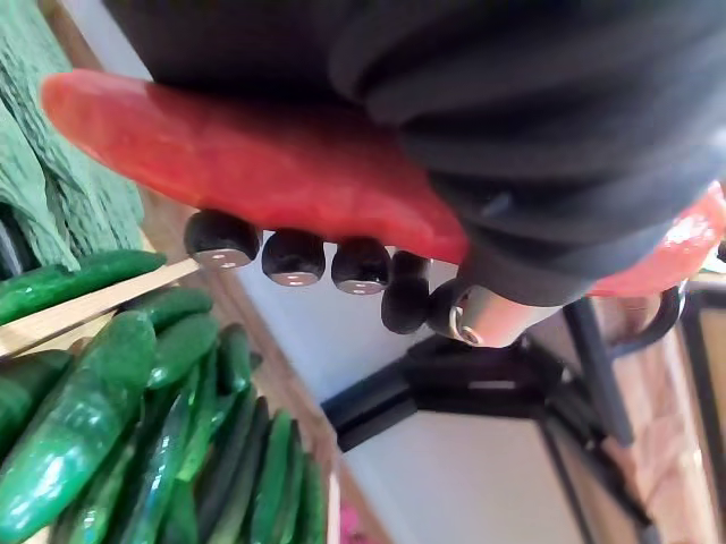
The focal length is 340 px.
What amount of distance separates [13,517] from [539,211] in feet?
0.72

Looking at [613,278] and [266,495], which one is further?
[266,495]

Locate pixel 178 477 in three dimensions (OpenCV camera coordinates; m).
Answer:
(-0.148, 0.148, 0.263)

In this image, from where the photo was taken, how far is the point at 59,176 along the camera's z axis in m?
0.23

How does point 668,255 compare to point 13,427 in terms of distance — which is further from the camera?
point 13,427

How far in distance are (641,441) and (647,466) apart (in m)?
0.03

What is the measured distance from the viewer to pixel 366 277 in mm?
96

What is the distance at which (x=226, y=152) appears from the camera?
88 millimetres

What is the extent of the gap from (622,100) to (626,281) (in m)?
0.07

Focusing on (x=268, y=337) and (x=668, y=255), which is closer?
(x=668, y=255)

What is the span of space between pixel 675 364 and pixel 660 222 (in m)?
0.36

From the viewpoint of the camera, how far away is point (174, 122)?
0.09 meters

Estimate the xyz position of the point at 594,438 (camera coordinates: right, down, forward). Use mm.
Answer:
(235, 162, 362)

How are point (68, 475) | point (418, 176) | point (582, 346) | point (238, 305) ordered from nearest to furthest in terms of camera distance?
point (418, 176), point (68, 475), point (582, 346), point (238, 305)

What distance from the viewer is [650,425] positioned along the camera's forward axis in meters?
0.34

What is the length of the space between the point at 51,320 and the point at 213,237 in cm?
18.5

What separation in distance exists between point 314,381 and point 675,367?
513 millimetres

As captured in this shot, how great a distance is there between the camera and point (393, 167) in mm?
84

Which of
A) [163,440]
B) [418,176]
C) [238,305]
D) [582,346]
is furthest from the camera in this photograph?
[238,305]

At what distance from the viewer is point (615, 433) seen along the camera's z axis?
0.33 metres

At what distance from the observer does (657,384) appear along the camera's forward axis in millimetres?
325

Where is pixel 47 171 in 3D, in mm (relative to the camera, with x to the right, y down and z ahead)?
(-213, -74, 223)

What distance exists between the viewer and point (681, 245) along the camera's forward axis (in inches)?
3.27
